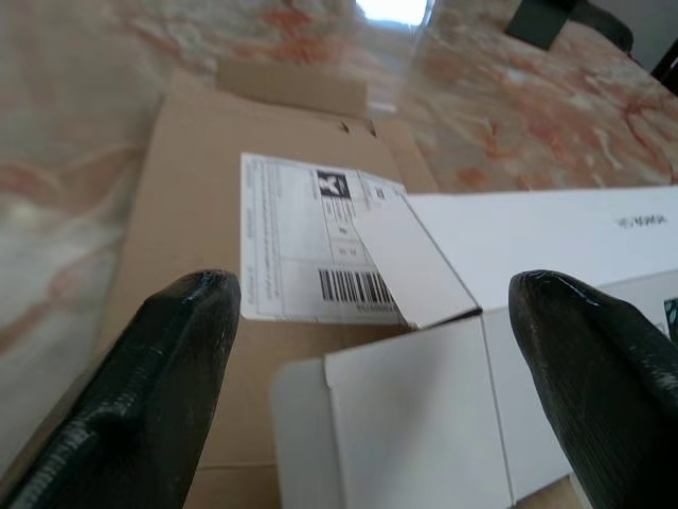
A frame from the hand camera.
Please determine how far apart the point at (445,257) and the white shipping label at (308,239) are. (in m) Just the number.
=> 0.064
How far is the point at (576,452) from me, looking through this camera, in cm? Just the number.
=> 7.5
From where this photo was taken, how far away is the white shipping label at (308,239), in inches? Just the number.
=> 7.5
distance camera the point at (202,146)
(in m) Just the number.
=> 0.219
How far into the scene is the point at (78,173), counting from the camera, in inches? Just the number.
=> 8.2
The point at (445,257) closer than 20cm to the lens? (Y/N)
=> Y
